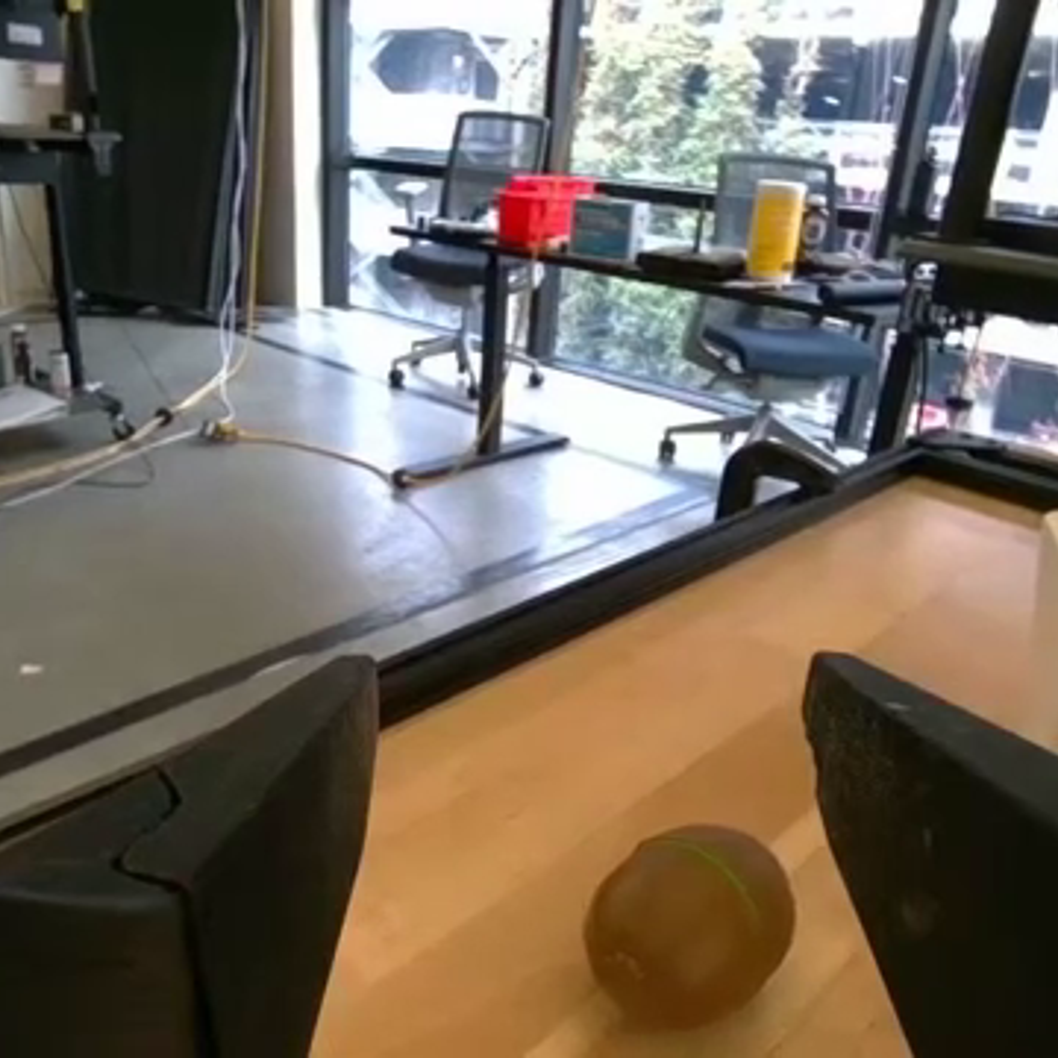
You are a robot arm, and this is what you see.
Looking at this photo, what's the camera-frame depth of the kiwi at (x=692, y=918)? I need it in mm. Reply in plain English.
It's 261 millimetres away.
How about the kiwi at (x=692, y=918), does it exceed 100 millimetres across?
No.
